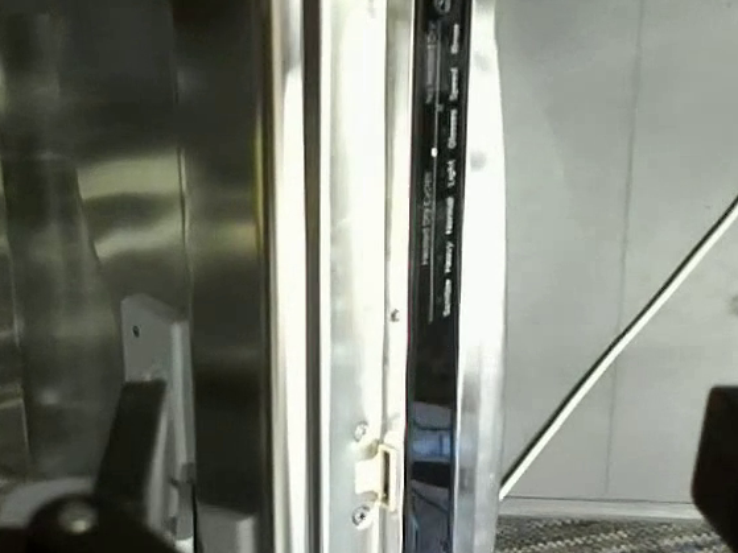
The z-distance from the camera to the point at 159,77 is 57.9 cm.
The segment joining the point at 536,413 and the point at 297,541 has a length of 82.5 cm.
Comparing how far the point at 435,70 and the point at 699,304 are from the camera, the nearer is the point at 435,70.
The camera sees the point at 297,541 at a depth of 47.1 cm.
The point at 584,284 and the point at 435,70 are 83.0 cm apart.
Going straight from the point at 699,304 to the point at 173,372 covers 85.5 cm.
